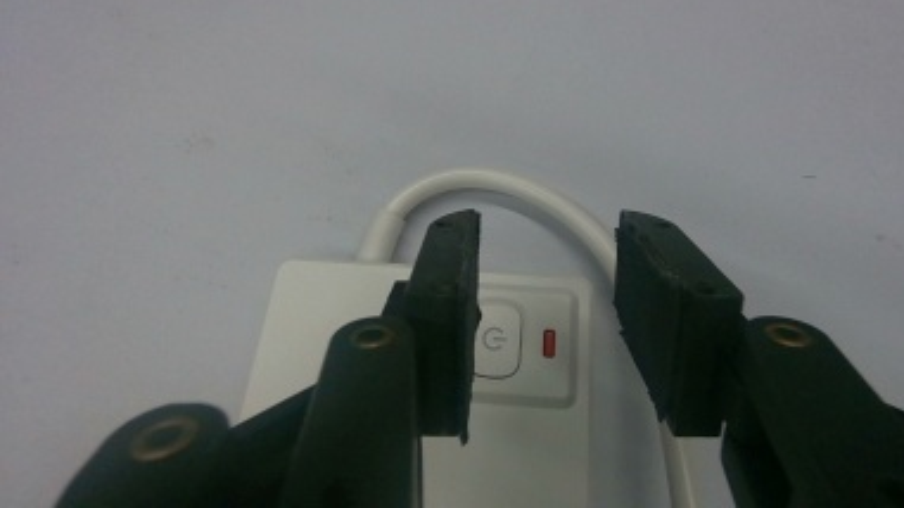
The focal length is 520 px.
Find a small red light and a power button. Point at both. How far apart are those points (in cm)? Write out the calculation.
Small red light: pixel (549, 333), depth ≈ 12.5 cm
Power button: pixel (497, 335), depth ≈ 12.5 cm
Difference across the image ≈ 1.3 cm
Depth difference = 12.5 - 12.5 = 0.0 cm
Distance = √(difference across the image² + depth difference²) = √(1.3² + 0.0²) = 1.3 cm
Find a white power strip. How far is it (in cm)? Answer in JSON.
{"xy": [523, 464], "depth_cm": 11.5}
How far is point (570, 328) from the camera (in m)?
0.126
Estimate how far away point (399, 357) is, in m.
0.066
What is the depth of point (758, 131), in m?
0.178
